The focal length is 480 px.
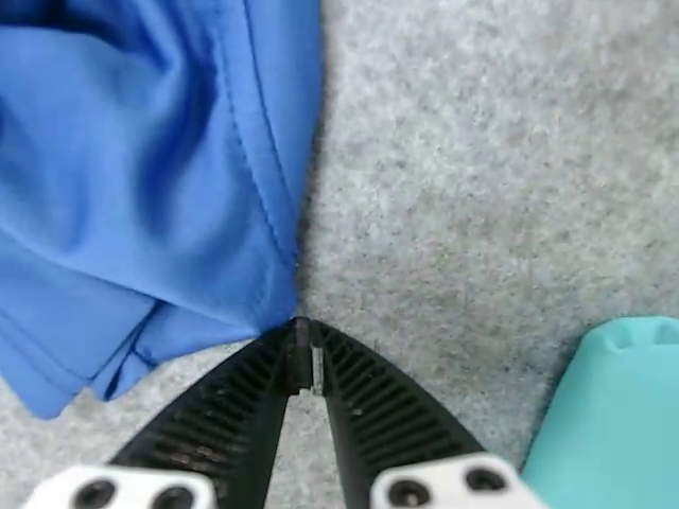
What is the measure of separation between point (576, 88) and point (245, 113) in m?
0.076

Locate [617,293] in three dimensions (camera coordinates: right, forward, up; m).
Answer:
(0.074, 0.125, -0.011)

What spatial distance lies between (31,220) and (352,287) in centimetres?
7.1

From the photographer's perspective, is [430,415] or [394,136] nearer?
[430,415]

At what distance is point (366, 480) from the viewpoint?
77 mm

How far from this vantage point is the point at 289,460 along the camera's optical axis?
5.31 inches

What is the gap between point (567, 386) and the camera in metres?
0.133

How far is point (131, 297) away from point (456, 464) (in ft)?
0.241

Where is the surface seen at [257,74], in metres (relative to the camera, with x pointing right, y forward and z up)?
(-0.014, 0.096, 0.034)

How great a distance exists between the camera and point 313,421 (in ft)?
0.432

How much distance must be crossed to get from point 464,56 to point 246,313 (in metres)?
0.074

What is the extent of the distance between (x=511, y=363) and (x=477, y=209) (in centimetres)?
4.3

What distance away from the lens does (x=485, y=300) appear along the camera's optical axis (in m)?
0.124

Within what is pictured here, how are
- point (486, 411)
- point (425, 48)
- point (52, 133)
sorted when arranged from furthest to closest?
point (486, 411), point (425, 48), point (52, 133)

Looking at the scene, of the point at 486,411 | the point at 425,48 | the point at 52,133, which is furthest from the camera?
the point at 486,411

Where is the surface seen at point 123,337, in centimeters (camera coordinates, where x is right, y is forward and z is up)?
(-4.6, 10.9, -2.0)

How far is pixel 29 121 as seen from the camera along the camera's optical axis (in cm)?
8.8

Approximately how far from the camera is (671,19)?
0.356 feet

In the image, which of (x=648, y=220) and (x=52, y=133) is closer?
(x=52, y=133)

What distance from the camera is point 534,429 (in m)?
0.134

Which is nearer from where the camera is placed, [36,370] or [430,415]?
[430,415]

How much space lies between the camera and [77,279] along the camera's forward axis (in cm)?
10.3

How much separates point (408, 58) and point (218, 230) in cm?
5.7
